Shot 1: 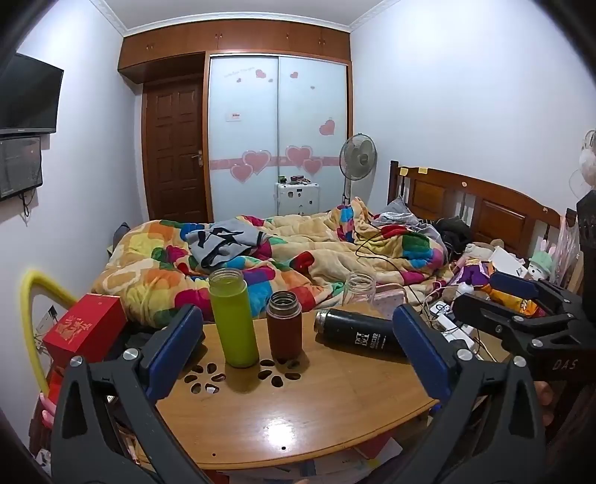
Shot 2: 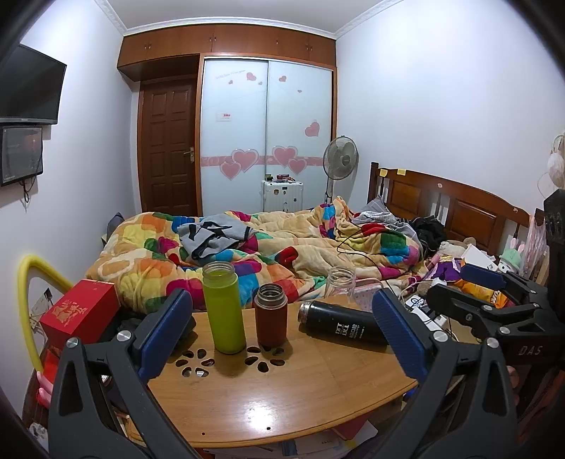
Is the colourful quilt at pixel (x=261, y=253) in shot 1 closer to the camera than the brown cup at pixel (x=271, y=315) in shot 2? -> No.
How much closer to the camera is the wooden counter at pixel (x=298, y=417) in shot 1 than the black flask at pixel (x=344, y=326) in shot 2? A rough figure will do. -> 121 mm.
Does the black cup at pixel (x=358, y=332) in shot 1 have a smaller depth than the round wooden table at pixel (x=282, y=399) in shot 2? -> No.
